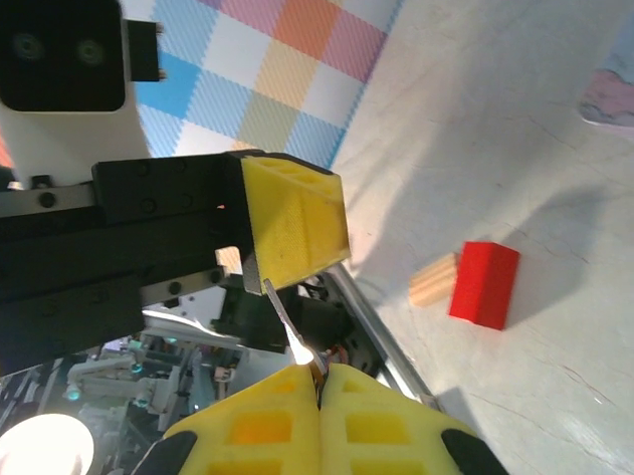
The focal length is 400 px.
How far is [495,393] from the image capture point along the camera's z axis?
0.912 feet

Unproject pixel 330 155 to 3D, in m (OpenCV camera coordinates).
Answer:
(0.024, -0.153, 0.735)

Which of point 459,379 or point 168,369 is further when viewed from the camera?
point 168,369

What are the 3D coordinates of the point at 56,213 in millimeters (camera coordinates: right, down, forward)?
(-99, -9, 147)

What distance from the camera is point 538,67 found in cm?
32.6

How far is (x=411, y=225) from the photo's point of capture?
0.426 m

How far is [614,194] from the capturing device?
24.3cm

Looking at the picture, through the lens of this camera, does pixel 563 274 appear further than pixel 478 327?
No

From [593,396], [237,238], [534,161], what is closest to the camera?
[237,238]

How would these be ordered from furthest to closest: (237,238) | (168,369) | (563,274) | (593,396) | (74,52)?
(168,369) → (563,274) → (593,396) → (237,238) → (74,52)

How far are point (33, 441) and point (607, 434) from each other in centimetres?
71.3

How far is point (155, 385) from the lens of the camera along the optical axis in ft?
4.150

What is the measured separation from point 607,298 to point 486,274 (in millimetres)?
70

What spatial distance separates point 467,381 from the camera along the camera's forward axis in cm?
30.2

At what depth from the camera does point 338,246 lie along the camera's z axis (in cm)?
13.1

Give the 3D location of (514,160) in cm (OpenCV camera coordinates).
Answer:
(16.1, -6.3, 32.1)

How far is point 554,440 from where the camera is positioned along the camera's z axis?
0.234 meters

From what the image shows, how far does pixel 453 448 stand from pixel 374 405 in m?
0.017

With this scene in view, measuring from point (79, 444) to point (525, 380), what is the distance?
0.650m

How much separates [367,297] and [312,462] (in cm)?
41.4

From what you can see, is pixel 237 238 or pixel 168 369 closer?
pixel 237 238

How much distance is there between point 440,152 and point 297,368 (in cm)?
37.4

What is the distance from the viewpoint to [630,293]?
8.68 inches
